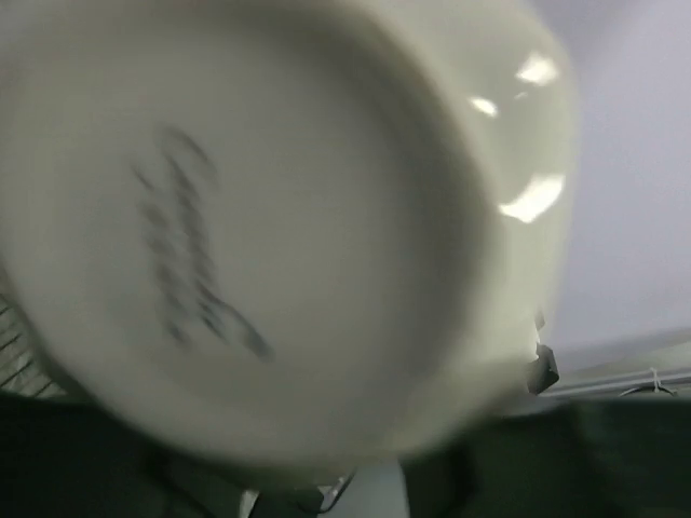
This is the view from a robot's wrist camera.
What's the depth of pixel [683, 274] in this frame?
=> 74.6 centimetres
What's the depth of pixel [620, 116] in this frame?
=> 62.6 centimetres
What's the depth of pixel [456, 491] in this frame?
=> 7.0 centimetres
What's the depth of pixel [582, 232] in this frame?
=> 73.5 centimetres
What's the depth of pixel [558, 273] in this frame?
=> 78.7 centimetres
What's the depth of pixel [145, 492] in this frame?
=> 6.9 centimetres
